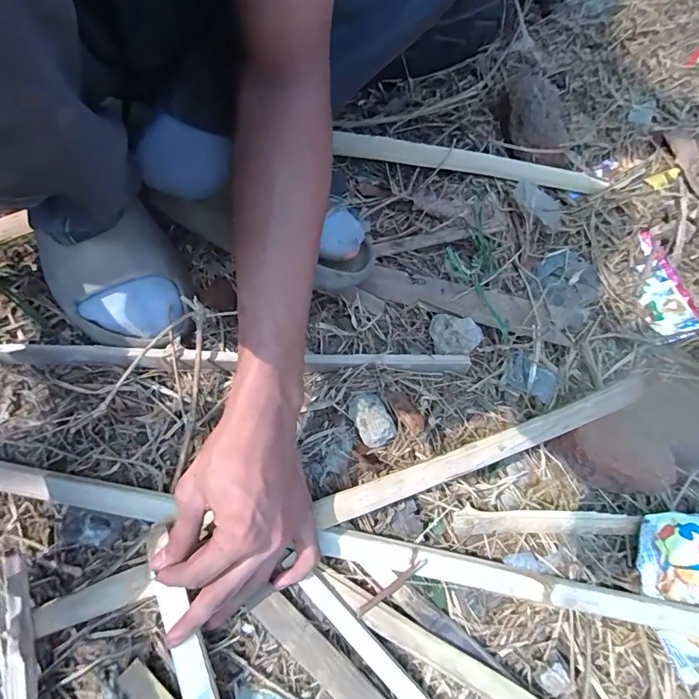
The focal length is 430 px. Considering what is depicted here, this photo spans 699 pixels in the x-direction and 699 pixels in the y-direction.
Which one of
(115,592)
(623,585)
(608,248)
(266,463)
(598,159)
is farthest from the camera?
(598,159)

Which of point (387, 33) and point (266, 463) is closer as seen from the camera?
point (266, 463)

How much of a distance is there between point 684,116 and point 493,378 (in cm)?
42.5

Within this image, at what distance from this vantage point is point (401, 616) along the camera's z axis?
12.56 inches

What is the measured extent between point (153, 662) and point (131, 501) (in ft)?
0.373

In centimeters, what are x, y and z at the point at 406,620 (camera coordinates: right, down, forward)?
(4.2, 20.2, 31.9)

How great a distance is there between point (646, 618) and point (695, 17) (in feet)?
2.614

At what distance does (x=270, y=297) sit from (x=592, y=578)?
0.330 meters

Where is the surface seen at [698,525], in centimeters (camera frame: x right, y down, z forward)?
(27.4, 13.8, 33.6)

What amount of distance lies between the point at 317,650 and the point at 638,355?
0.392 meters

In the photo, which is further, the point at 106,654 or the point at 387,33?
the point at 387,33

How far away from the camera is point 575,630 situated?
332mm

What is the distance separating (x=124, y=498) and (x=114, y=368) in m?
0.117

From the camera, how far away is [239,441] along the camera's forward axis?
285 millimetres

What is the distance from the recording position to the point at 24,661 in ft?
0.939

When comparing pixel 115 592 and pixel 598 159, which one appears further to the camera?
pixel 598 159

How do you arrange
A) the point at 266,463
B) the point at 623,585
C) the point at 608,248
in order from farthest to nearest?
the point at 608,248
the point at 623,585
the point at 266,463

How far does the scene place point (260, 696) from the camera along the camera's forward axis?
0.995ft

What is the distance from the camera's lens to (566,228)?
489 mm

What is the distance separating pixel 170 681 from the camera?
302 millimetres

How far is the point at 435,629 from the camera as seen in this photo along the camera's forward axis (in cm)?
32.0

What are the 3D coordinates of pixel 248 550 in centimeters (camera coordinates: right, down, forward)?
(-6.2, 12.3, 26.2)

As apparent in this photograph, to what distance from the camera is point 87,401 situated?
0.379m
